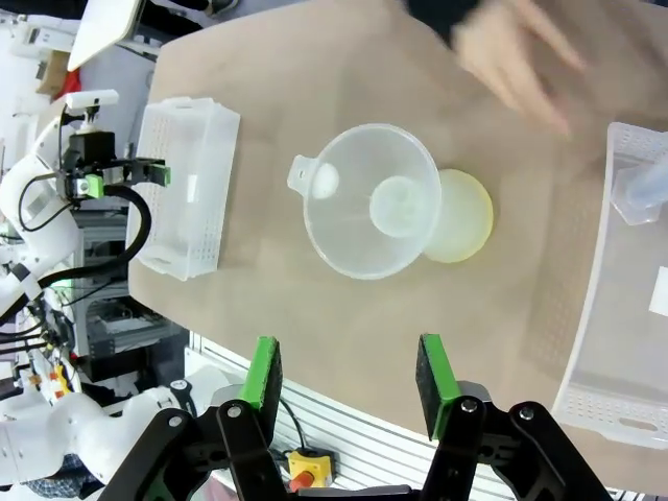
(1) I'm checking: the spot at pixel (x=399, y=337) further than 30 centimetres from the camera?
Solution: yes
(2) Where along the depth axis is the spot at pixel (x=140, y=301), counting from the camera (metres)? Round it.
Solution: It's 0.78 metres away.
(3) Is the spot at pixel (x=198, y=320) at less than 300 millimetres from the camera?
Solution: no
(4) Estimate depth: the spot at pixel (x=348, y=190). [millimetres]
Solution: 275 millimetres.
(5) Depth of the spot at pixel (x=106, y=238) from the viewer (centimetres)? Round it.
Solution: Depth: 153 centimetres.
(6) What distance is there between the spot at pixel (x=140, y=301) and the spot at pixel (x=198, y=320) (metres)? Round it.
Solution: Looks like 0.22 metres.
